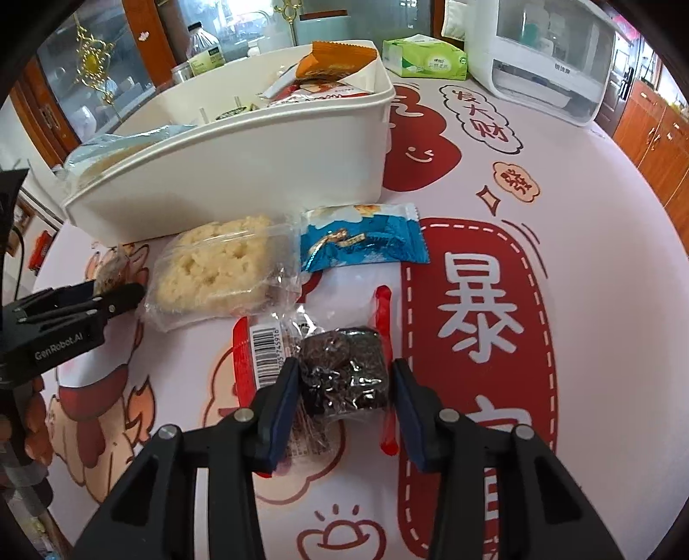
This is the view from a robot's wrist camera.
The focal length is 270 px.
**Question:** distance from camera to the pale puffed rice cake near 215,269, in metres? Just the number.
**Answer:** 0.132

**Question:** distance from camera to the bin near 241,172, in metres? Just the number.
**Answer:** 0.132

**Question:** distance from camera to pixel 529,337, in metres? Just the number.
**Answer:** 0.126

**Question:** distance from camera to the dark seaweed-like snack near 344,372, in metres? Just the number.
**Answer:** 0.107

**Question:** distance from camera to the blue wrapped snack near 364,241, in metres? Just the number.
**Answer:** 0.140

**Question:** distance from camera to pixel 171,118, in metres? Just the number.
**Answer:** 0.265

